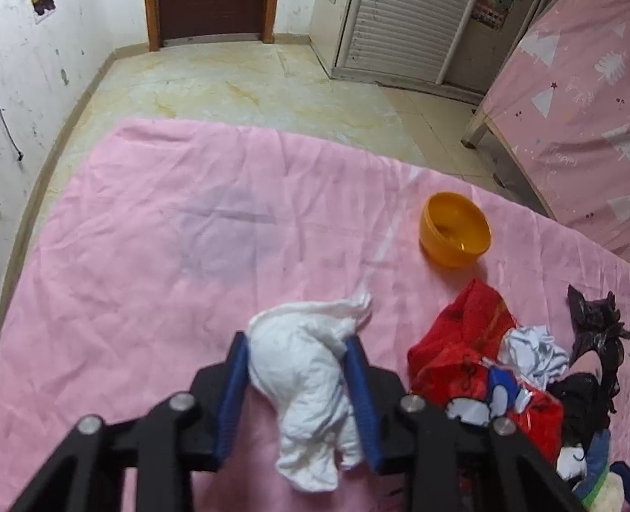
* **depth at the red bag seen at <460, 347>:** 0.10 m
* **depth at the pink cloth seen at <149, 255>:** 0.13 m
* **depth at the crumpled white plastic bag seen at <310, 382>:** 0.10 m
